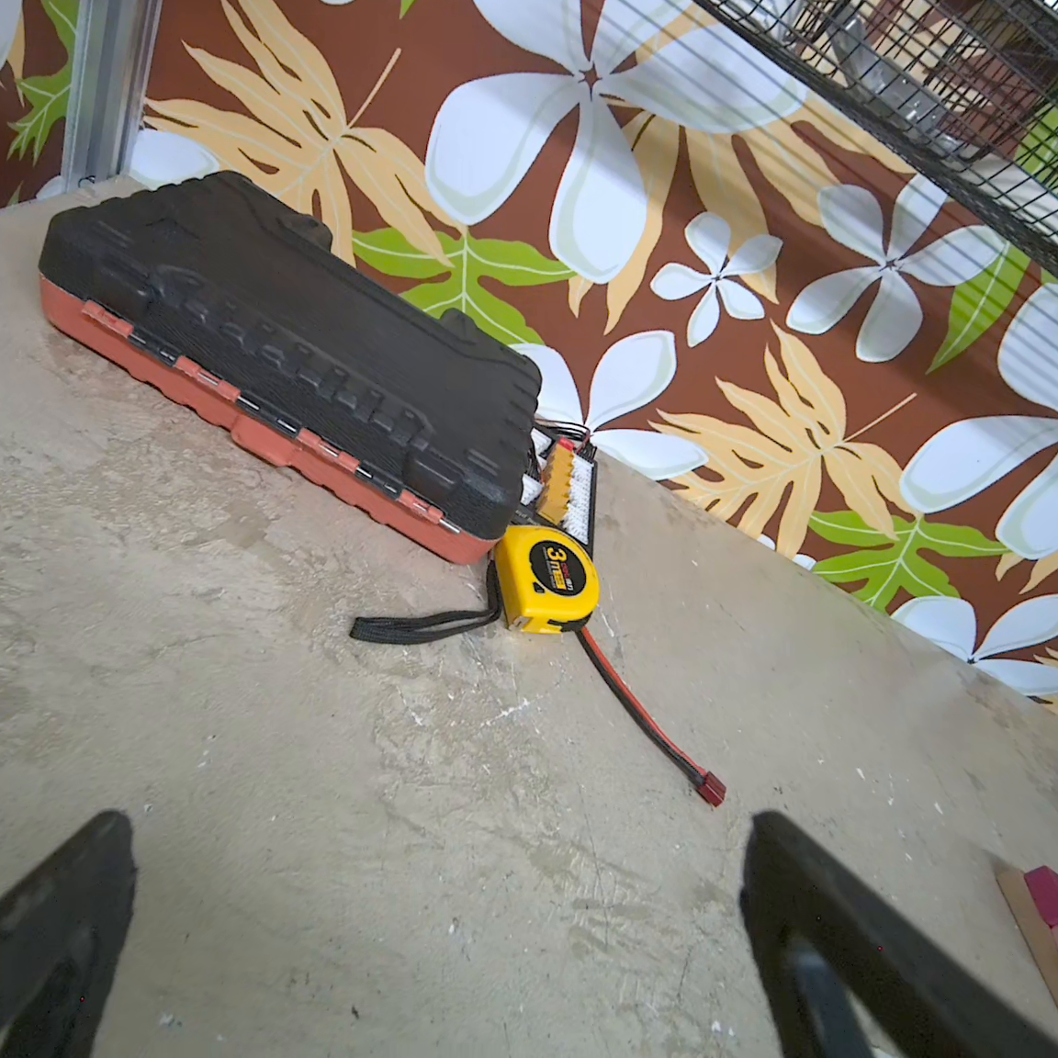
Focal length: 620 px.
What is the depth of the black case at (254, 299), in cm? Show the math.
Physical size ≈ 25.7 cm
Endpoints: (97, 204), (526, 465)
Size in the image = √((526 − 97)² + (465 − 204)²) = 502 px
Distance from the camera = focal length × physical size ÷ size in the image = 620 × 25.7 ÷ 502 = 31.7 cm
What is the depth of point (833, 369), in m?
0.538
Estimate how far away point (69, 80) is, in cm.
46.2
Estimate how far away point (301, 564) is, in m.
0.295
